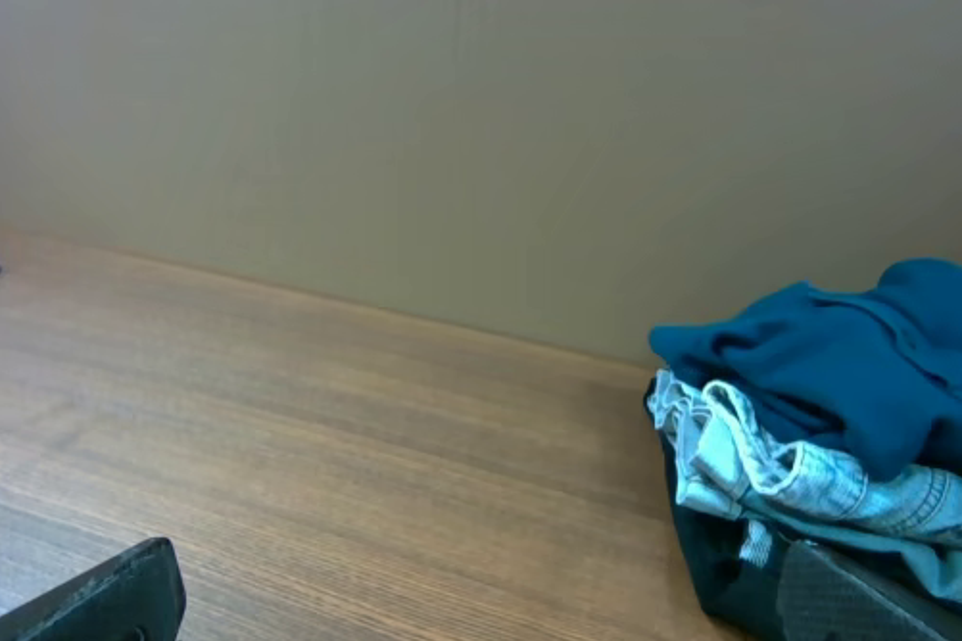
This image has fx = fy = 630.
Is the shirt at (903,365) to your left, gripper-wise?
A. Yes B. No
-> B
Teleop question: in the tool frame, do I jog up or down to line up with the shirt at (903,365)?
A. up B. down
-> B
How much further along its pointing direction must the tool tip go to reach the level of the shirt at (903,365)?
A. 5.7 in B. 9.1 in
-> B
